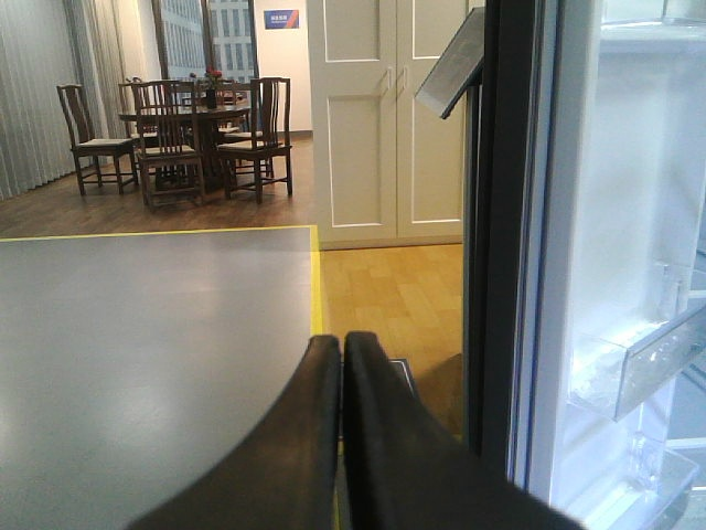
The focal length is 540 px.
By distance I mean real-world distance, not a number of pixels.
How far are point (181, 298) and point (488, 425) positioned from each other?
7.383ft

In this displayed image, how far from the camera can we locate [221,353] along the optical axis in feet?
6.92

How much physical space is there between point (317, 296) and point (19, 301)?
1.54 meters

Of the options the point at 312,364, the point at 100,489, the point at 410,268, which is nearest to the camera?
the point at 312,364

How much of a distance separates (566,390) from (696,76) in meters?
0.41

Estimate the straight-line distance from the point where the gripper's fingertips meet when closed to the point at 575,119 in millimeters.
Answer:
444

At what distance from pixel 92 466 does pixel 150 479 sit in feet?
0.66

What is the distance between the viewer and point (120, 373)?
2022 mm

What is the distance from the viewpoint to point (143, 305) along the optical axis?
2.61 meters

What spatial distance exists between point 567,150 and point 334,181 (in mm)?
2732

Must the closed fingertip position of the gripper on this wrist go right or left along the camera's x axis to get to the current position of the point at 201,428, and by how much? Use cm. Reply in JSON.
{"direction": "left", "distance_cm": 42.9}

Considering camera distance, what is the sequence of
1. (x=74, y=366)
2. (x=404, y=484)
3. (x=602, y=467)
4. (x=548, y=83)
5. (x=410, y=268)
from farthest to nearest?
1. (x=410, y=268)
2. (x=74, y=366)
3. (x=602, y=467)
4. (x=548, y=83)
5. (x=404, y=484)

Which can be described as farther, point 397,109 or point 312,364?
point 397,109

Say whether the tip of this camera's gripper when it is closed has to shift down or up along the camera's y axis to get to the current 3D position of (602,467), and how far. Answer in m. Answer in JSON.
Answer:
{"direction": "down", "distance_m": 0.274}

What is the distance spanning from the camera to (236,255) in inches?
126.94

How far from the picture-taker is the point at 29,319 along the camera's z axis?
2.55 metres

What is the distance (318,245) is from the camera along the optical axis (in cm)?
329.4

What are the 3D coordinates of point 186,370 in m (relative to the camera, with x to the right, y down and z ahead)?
(-0.571, 0.474, 2.016)

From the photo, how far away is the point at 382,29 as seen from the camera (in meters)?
2.90

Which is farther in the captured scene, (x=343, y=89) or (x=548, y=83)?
(x=343, y=89)

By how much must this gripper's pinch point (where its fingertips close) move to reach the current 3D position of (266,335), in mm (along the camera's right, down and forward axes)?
(-307, 352, 2118)

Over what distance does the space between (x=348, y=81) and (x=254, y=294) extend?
4.222 ft

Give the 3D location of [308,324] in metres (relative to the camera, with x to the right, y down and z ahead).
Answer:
(-0.137, 0.346, 2.304)

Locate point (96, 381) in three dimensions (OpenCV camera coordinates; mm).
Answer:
(-889, 504, 1981)

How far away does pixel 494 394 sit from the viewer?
594mm

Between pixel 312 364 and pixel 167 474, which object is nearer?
pixel 312 364

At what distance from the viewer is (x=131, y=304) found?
8.641 feet
